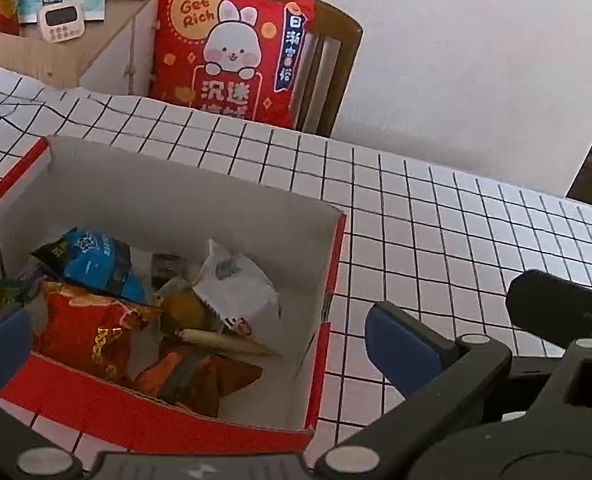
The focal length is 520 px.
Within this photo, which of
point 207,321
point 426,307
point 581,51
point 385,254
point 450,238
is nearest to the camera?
point 207,321

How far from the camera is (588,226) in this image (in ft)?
2.310

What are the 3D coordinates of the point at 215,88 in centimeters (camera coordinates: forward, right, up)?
(110.0, -17.0, 33.0)

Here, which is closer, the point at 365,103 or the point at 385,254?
the point at 385,254

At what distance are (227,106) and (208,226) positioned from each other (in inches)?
28.69

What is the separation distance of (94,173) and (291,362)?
239mm

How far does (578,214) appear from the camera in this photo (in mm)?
717

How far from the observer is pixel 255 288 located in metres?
0.436

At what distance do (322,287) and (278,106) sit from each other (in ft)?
2.714

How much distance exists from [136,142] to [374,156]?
0.316 metres

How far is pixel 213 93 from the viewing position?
1107 mm

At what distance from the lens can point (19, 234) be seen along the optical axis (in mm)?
408

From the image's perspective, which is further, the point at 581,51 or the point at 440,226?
the point at 581,51

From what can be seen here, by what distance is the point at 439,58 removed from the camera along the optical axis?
122.6 centimetres

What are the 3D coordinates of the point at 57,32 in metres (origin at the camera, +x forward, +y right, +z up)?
(0.699, -0.360, 0.318)

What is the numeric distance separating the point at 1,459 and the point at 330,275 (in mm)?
330

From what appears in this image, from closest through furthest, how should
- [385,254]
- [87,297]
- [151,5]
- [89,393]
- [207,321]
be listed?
1. [89,393]
2. [87,297]
3. [207,321]
4. [385,254]
5. [151,5]

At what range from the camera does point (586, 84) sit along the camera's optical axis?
4.076ft

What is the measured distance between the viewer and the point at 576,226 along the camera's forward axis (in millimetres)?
695

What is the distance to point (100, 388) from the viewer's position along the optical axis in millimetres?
276

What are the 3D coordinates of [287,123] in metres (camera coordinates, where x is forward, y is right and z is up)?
(1.221, -0.016, 0.274)

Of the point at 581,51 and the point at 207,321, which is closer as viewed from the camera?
the point at 207,321

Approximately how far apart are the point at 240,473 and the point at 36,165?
0.417 m
